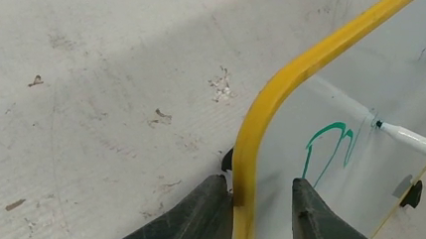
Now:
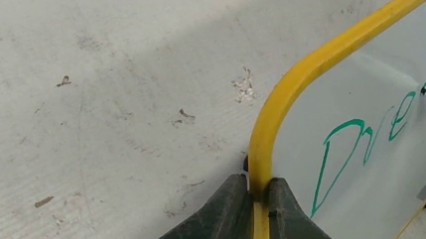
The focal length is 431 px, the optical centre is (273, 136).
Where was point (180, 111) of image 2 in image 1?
[156, 111]
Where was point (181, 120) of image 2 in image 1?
[157, 120]
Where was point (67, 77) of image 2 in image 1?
[38, 77]
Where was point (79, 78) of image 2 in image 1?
[52, 78]
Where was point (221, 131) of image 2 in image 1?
[198, 131]
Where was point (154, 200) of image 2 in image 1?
[130, 201]
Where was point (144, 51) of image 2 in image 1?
[119, 50]
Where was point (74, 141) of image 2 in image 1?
[47, 142]
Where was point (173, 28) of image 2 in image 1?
[148, 27]
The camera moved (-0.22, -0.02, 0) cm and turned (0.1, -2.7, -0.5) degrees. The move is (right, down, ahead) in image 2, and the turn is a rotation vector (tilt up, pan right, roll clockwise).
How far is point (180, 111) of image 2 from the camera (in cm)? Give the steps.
Same point in image 1: (156, 111)
Lens distortion: small
Without the rotation = (156, 111) rotated by (-0.1, 2.7, 0.5) degrees = (178, 111)
Shift in x = 178 - 180 = -2 px, too small to triangulate
Depth by eye ≈ 36.3 cm
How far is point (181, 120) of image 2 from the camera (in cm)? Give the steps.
Same point in image 1: (157, 120)
Lens distortion: small
Without the rotation = (157, 120) rotated by (-0.1, 2.7, 0.5) degrees = (179, 120)
Shift in x = 179 - 181 = -2 px, too small to triangulate
Depth by eye ≈ 36.1 cm
